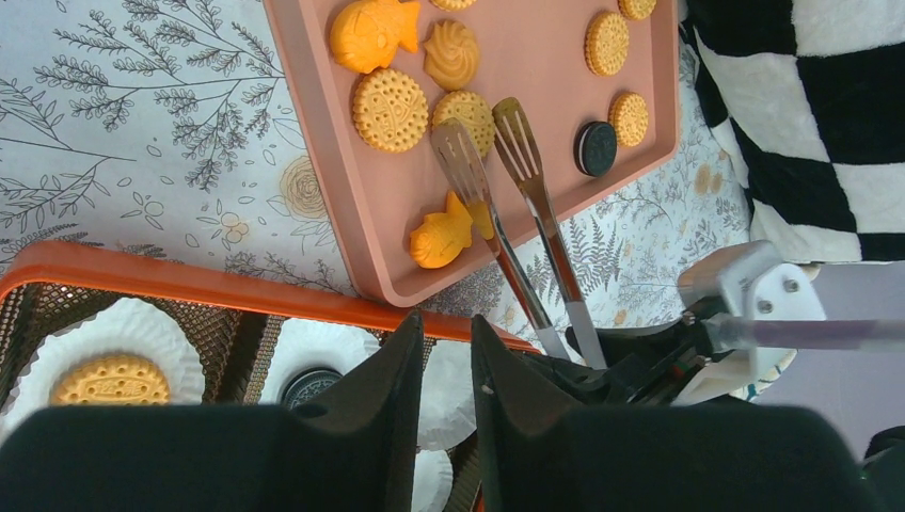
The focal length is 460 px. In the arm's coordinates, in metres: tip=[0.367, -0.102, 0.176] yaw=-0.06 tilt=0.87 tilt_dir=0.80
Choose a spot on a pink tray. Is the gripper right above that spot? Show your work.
Pink tray: pixel (381, 187)
Going straight down, the gripper lands at: (281, 236)
Error right in the image ≈ 0.058 m
Error up in the image ≈ 0.028 m
Image right, in the arm's axes = (cos(yaw), sin(yaw)) = (cos(-0.06), sin(-0.06)) = (0.998, -0.060)
Image up, in the arm's axes = (-sin(yaw), cos(yaw)) = (0.060, 0.998)
Move = error right × image right + error up × image up = 0.058 × (0.998, -0.060) + 0.028 × (0.060, 0.998) = (0.060, 0.024) m
Target = tip + move = (0.367, -0.102) + (0.060, 0.024) = (0.427, -0.078) m
Distance to move = √(0.060² + 0.024²) = 0.065 m
Lined up (within 0.02 m)? 0.065 ≥ 0.02, so no
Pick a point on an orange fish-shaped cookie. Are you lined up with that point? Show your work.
Orange fish-shaped cookie: pixel (441, 237)
Going straight down, the gripper lands at: (281, 236)
Error right in the image ≈ 0.090 m
Error up in the image ≈ -0.006 m
Image right, in the arm's axes = (cos(yaw), sin(yaw)) = (cos(-0.06), sin(-0.06)) = (0.998, -0.060)
Image up, in the arm's axes = (-sin(yaw), cos(yaw)) = (0.060, 0.998)
Move = error right × image right + error up × image up = 0.090 × (0.998, -0.060) + (-0.006) × (0.060, 0.998) = (0.089, -0.011) m
Target = tip + move = (0.367, -0.102) + (0.089, -0.011) = (0.456, -0.113) m
Distance to move = √(0.089² + (-0.011)²) = 0.090 m
Lined up (within 0.02 m)? 0.090 ≥ 0.02, so no
